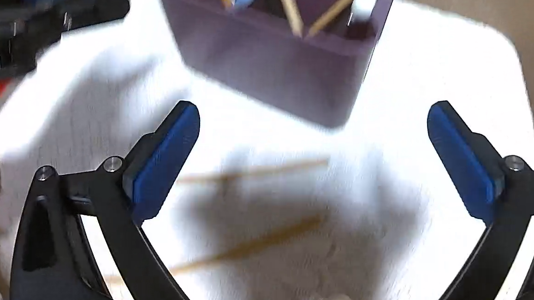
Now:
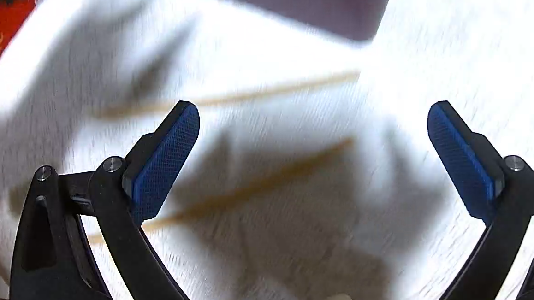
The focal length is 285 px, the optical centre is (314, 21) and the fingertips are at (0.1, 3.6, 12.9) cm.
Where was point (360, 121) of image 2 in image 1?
[334, 192]
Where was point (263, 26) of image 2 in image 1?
[245, 110]
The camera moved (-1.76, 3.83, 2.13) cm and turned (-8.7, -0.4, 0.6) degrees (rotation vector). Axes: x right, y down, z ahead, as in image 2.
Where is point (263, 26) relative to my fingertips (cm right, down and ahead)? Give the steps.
Match in image 1: (245, 110)
Lens distortion: too large to triangulate
Depth ≈ 22.3 cm
Right of the camera = (x − centre x) × depth ÷ focal length = (263 − 314) × 22.3 ÷ 285 = -4.0 cm
Down from the camera = (y − centre y) × depth ÷ focal length = (26 − 21) × 22.3 ÷ 285 = 0.4 cm
From the fingertips = (right, down, depth) − fingertips = (-4.0, 0.4, 22.3) − (0.1, 3.6, 12.9) = (-4.1, -3.2, 9.4) cm
Between the fingers? no
